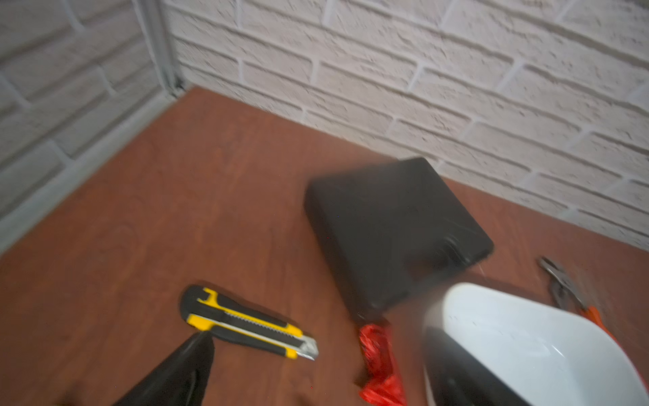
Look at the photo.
Q: Should the hand be moved left or right to match up with the yellow-black utility knife?
A: left
Q: how far do the fingers have to go forward to get to the yellow-black utility knife
Measure in centimeters.
A: approx. 11.0 centimeters
